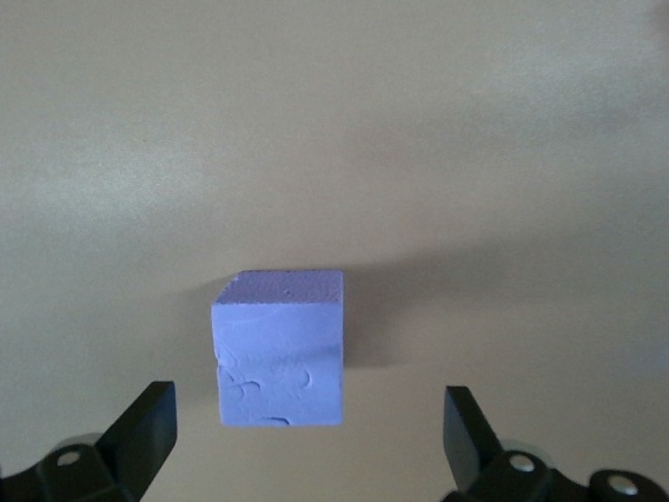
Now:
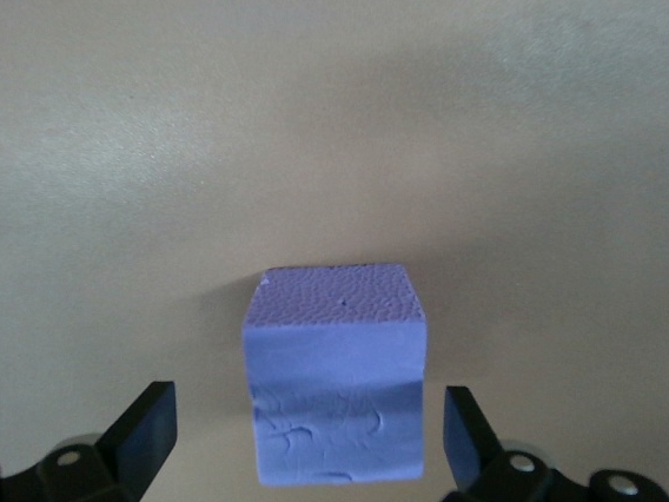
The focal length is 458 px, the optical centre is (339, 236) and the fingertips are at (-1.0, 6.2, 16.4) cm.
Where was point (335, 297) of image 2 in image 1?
[283, 289]
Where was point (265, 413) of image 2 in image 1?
[226, 368]
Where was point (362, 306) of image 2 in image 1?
[299, 294]
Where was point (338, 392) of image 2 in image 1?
[279, 355]
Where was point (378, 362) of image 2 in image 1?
[307, 333]
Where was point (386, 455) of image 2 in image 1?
[314, 405]
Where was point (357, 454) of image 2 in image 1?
[293, 403]
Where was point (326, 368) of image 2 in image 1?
[271, 337]
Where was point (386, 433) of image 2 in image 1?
[314, 387]
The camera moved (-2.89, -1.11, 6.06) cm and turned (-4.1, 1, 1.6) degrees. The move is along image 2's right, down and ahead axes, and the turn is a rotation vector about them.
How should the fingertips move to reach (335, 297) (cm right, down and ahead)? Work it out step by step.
In image 1: (283, 289)
Lens distortion: small
Without the rotation = (283, 289) rotated by (4.1, -1, -1.6) degrees = (276, 258)
Disparity in x = 276 - 335 = -59 px
Pixels from centre = 276 - 339 = -63 px
Depth = (focal length × move right - pixels from centre × move ahead) / disparity = (458 × (-2.89) - (-63) × 6.06) / (-59) = (-1323.62 - (-381.78)) / (-59) = -941.84 / (-59) = 16.0 cm
Right of the camera = (x - centre x) × depth / focal length = (335 - 339) × 16.0 / 458 = -0.1 cm
Down from the camera = (y - centre y) × depth / focal length = (297 - 236) × 16.0 / 458 = 2.1 cm
Offset = (right, down, depth) - fingertips = (-0.1, 2.1, 16.0) - (-1.0, 6.2, 16.4) = (0.9, -4.1, -0.4) cm
If I closed now, would that point be between the fingertips? no
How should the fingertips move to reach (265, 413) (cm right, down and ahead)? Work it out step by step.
In image 1: (226, 368)
Lens distortion: small
Without the rotation = (226, 368) rotated by (4.1, -1, -1.6) degrees = (223, 337)
Disparity in y = 337 - 413 = -76 px
Pixels from centre = 337 - 236 = 101 px
Depth = (focal length × move down - pixels from centre × move ahead) / disparity = (458 × (-1.11) - 101 × 6.06) / (-76) = (-508.38 - 612.06) / (-76) = -1120.44 / (-76) = 14.7 cm
Right of the camera = (x - centre x) × depth / focal length = (265 - 339) × 14.7 / 458 = -2.4 cm
Down from the camera = (y - centre y) × depth / focal length = (413 - 236) × 14.7 / 458 = 5.7 cm
Offset = (right, down, depth) - fingertips = (-2.4, 5.7, 14.7) - (-1.0, 6.2, 16.4) = (-1.4, -0.5, -1.7) cm
If I closed now, would that point be between the fingertips? yes
